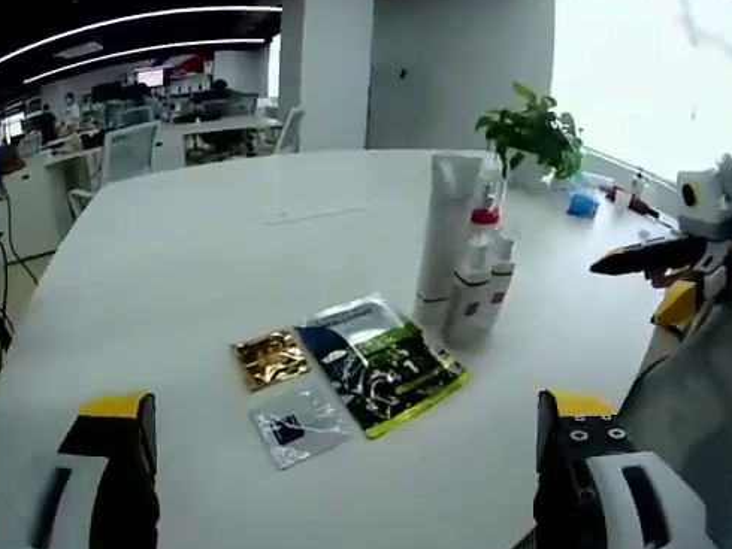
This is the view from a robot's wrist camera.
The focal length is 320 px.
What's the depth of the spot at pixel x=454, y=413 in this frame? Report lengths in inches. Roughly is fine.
10 inches
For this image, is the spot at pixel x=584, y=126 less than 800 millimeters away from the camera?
No
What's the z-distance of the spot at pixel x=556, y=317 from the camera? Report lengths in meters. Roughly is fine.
0.37 meters
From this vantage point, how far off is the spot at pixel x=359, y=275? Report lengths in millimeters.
429 millimeters
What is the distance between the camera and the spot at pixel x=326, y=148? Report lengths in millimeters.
3051 millimeters
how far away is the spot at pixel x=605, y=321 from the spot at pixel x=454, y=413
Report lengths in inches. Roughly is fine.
12 inches
